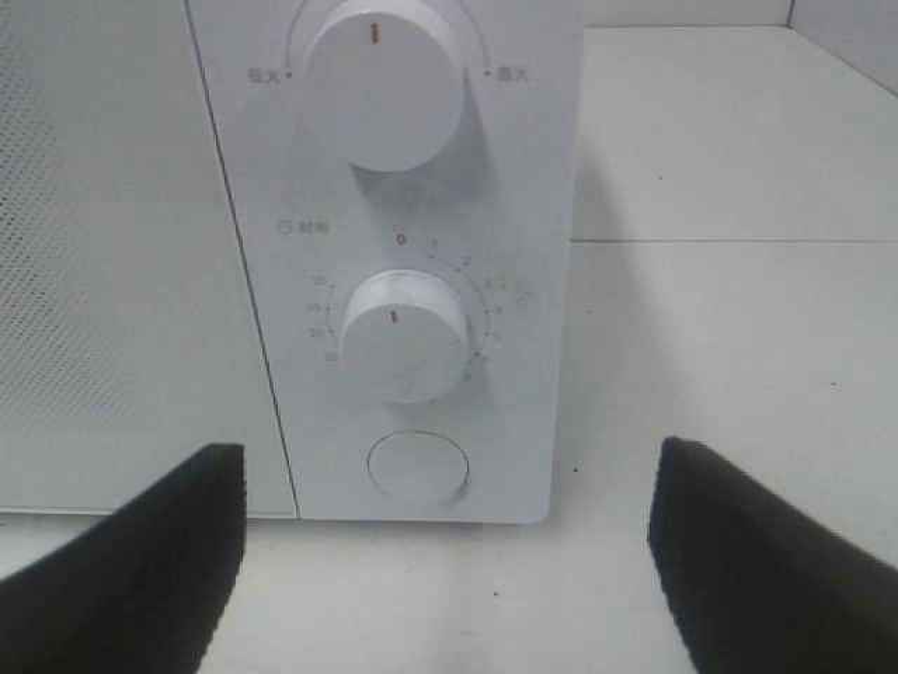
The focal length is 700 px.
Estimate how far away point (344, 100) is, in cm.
15.9
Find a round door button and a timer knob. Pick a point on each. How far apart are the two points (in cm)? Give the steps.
Round door button: at (417, 468), depth ≈ 24.6 cm
Timer knob: at (409, 339), depth ≈ 19.4 cm
Difference across the image ≈ 4.7 cm
Depth difference = 24.6 - 19.4 = 5.2 cm
Distance = √(difference across the image² + depth difference²) = √(4.7² + 5.2²) = 7.0 cm
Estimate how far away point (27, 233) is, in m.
0.204
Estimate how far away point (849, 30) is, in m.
0.793
